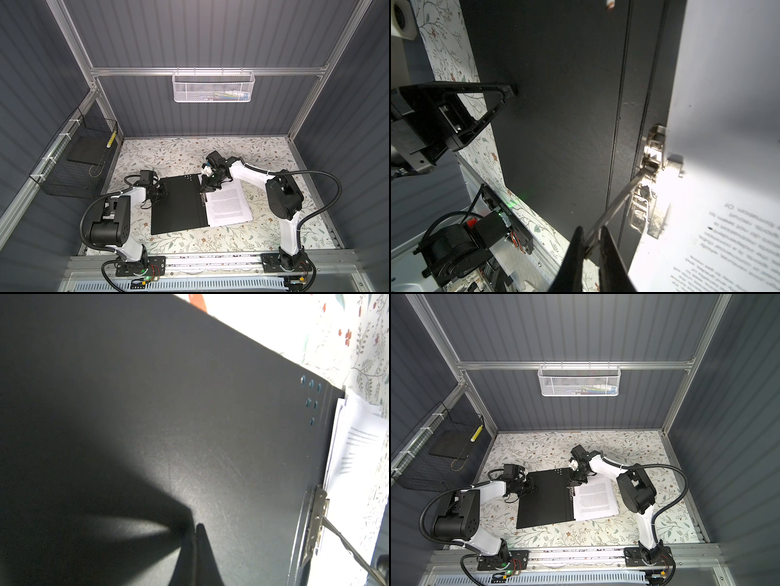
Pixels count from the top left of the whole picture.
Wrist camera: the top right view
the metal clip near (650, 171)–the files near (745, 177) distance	5.2 cm
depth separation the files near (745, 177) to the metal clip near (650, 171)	3.0 cm
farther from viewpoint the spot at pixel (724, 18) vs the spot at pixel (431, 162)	The spot at pixel (431, 162)
